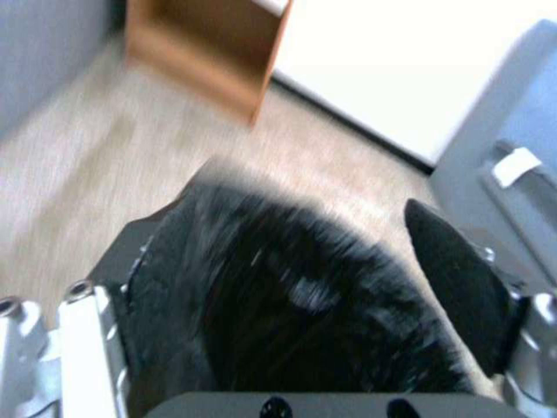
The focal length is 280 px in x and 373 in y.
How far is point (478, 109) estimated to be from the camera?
1127 millimetres

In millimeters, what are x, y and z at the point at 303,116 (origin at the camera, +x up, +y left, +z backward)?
(263, -94, -1108)

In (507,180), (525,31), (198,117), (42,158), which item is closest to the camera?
(42,158)

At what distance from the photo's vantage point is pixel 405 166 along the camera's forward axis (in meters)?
1.269

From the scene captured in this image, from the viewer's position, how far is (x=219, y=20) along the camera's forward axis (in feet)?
3.290

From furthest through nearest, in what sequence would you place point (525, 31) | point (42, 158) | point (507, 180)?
point (525, 31), point (507, 180), point (42, 158)

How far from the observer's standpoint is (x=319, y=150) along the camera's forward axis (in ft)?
3.308

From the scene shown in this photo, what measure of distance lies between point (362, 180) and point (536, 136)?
2.122 feet

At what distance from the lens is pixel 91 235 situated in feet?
1.530

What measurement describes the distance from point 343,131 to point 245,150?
547 mm

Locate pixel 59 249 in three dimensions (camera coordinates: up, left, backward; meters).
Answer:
(-0.050, 0.338, -0.431)

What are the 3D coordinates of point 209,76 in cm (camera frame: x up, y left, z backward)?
(28.2, 20.3, -81.9)

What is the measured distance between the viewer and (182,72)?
813mm

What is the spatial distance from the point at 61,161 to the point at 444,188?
127.4 centimetres

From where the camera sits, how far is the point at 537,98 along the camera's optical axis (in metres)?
0.981

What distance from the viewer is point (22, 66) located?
1.628ft

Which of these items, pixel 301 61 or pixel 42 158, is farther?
pixel 301 61

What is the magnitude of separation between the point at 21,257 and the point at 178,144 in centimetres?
35.8

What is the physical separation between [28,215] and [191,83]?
496mm

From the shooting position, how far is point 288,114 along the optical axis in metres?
1.056

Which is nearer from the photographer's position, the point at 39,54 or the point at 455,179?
the point at 39,54

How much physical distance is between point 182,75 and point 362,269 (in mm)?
719

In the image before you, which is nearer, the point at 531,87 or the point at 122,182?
the point at 122,182
